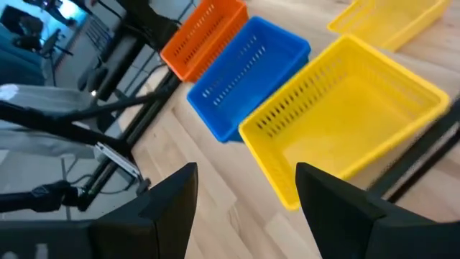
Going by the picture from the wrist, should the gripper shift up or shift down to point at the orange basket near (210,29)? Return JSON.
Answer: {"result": "up"}
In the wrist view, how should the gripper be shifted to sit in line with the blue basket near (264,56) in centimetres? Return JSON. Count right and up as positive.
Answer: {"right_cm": 4.3, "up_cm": 3.8}
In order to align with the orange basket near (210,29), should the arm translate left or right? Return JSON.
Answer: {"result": "left"}
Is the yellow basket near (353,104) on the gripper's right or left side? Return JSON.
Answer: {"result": "right"}
